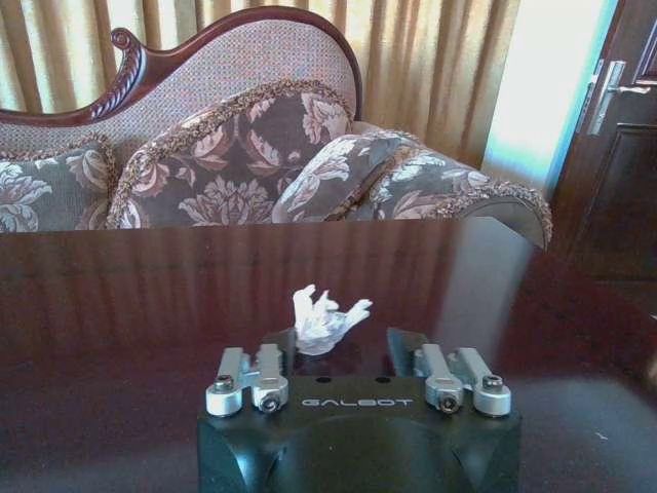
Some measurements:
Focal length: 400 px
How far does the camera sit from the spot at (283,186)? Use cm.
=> 124.2
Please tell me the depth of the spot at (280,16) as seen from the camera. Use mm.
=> 1340
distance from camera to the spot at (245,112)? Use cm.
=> 118.4
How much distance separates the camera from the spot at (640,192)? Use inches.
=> 59.9
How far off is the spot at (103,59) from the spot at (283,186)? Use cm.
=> 111.5
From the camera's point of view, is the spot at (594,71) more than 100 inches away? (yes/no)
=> no
